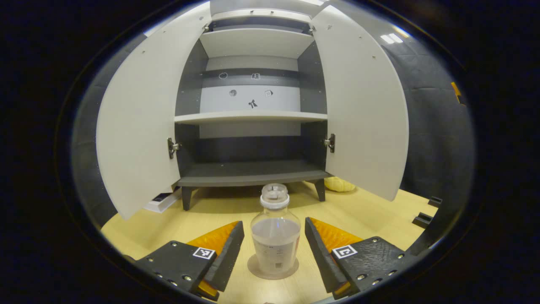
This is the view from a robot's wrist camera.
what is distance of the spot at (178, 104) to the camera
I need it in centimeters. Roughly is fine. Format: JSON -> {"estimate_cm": 33}
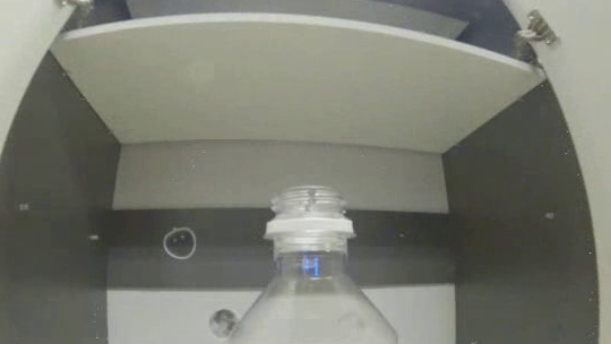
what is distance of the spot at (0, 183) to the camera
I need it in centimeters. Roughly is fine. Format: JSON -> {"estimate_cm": 20}
